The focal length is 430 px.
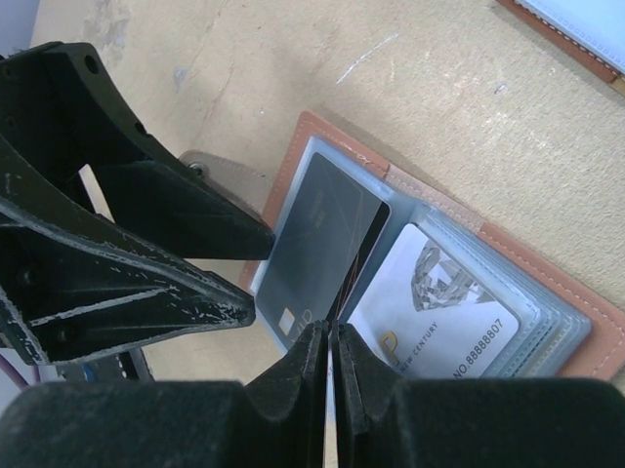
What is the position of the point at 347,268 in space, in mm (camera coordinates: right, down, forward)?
(14, 14, 172)

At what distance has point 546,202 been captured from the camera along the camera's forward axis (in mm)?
135

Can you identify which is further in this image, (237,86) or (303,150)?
(237,86)

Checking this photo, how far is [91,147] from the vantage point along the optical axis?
19.0cm

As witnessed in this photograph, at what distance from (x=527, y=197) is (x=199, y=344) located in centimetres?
21.8

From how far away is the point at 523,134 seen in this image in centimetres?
14.0

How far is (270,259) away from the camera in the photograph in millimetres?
211

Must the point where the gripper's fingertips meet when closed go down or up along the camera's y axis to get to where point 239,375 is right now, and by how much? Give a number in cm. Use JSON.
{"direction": "down", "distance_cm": 5.5}

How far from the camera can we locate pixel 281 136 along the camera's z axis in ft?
0.73

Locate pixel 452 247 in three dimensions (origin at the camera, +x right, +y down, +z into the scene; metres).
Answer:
(0.046, 0.004, 0.137)

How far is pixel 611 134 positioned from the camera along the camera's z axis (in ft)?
0.40

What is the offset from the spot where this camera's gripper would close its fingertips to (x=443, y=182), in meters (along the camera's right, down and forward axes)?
(0.044, -0.048, 0.013)

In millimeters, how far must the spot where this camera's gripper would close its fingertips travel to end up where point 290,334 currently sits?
56

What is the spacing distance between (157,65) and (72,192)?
0.17 m

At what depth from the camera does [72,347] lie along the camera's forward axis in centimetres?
17.1

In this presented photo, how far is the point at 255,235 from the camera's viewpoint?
0.672 feet

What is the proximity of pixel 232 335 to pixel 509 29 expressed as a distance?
20.6 centimetres

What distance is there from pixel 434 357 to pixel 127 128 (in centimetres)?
15.7

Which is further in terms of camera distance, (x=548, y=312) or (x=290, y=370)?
(x=548, y=312)

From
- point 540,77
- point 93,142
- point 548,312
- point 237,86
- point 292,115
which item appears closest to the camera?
point 548,312

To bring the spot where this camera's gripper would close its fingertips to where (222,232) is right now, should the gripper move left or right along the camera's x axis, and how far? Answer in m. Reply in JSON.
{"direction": "left", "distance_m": 0.049}

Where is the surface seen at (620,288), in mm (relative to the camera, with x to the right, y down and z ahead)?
(92, 16, 120)

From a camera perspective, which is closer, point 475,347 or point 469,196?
point 475,347

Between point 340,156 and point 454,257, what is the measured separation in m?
0.07

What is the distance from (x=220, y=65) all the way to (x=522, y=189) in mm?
197

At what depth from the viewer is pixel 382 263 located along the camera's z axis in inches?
6.19

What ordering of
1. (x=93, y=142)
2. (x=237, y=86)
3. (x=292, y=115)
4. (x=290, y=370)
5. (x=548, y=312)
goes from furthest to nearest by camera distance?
(x=237, y=86)
(x=292, y=115)
(x=93, y=142)
(x=548, y=312)
(x=290, y=370)
